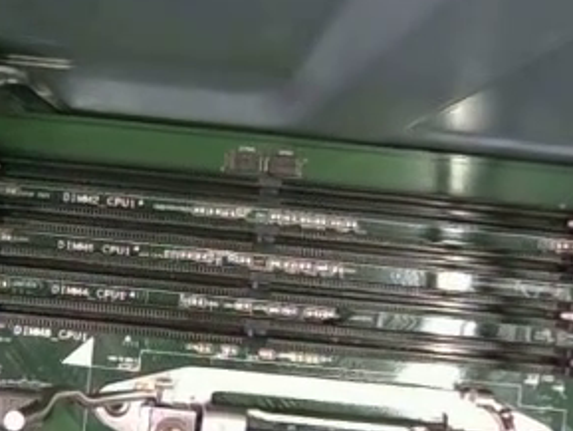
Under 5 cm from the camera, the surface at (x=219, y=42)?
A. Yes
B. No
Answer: B
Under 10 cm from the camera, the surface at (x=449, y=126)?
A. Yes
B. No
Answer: B
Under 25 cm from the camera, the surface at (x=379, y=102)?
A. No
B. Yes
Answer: B
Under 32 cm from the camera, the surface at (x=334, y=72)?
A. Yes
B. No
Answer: A
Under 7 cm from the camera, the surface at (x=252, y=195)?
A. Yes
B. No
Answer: B
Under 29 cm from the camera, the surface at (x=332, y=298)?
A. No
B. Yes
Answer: B
